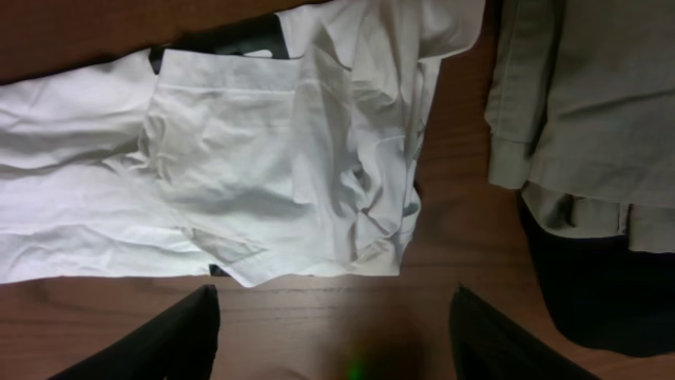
> If arms enter from the left and right edges of the photo and the nearer arm always does the grasp, should the right arm take the grey-beige garment at [580, 114]?
Yes
> To bring the grey-beige garment at [580, 114] to the middle of the view, should the viewport pan right or left?
Right
